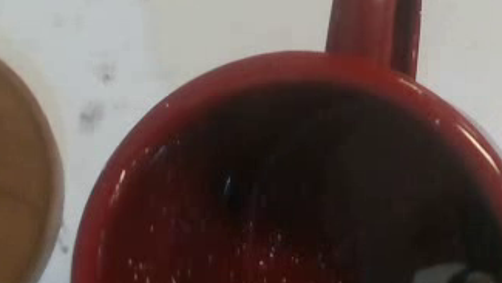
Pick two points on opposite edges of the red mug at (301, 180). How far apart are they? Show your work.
Real span ≈ 8.0 cm
Endpoints: (74, 253), (475, 126)
Span in the image = √((475 − 74)² + (253 − 126)²) = 421 px
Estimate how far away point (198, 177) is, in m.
0.210
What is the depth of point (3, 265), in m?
0.373
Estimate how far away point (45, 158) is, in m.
0.383
